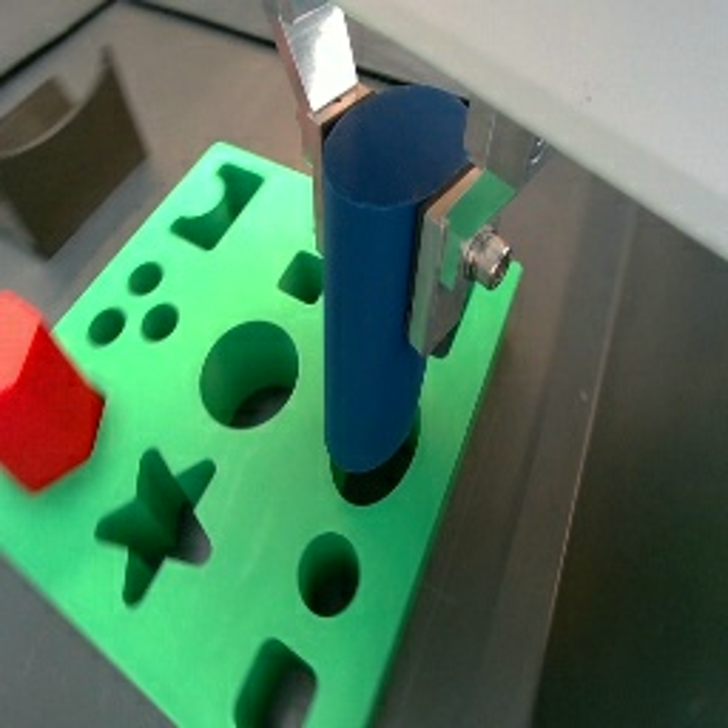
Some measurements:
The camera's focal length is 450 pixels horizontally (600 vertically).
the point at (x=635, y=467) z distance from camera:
20.8 cm.
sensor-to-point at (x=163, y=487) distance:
23.4 cm.
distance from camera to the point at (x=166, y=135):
42.8 cm.
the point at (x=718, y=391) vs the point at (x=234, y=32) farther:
The point at (x=234, y=32).
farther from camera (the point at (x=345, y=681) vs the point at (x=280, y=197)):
The point at (x=280, y=197).
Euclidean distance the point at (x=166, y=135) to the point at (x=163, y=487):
30.2 cm.
